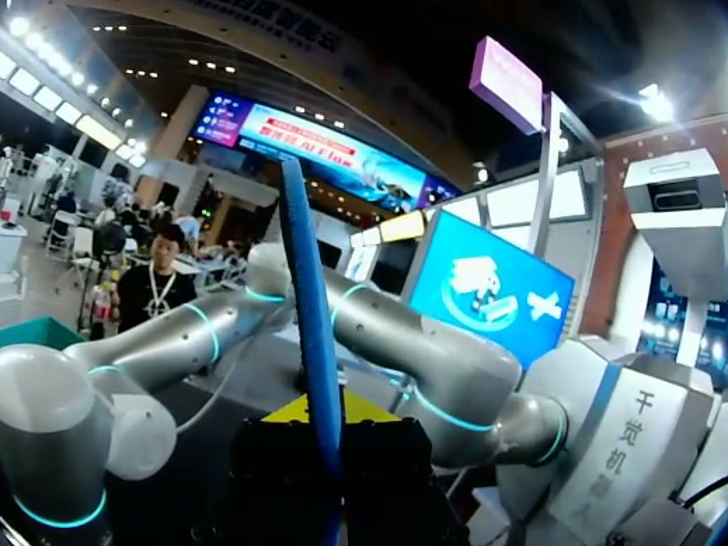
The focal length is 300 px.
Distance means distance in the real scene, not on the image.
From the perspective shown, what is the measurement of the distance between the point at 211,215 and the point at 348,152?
11.384ft

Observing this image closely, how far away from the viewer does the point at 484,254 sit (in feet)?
5.05

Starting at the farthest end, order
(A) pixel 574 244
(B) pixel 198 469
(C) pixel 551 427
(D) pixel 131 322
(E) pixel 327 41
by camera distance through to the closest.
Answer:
(E) pixel 327 41 → (A) pixel 574 244 → (D) pixel 131 322 → (B) pixel 198 469 → (C) pixel 551 427

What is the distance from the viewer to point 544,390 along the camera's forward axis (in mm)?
450

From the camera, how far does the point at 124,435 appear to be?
0.17 meters

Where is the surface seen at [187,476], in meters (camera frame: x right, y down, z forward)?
(-0.394, 0.475, 0.475)

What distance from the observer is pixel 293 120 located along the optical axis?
19.944 ft

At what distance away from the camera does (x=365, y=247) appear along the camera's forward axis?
679.5cm

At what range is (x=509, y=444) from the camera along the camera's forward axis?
0.34 m

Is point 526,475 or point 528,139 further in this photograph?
point 528,139

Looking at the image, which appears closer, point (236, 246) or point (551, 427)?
point (551, 427)

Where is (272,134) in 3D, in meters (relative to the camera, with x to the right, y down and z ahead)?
(-2.021, -3.199, 6.042)

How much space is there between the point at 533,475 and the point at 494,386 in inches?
11.61

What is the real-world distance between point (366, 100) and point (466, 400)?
18.530 ft

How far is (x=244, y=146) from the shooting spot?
5998 mm

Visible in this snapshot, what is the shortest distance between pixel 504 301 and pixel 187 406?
1590 mm

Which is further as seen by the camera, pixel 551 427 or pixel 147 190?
pixel 147 190

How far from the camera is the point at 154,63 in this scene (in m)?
4.28

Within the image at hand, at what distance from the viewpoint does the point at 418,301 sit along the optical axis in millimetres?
1523

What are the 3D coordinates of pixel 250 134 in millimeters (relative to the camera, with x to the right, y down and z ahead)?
(-2544, -3225, 5944)

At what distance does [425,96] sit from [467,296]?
5230 mm

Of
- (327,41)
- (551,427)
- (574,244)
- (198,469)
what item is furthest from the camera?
(327,41)

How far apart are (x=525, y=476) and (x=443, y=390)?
1.068 feet
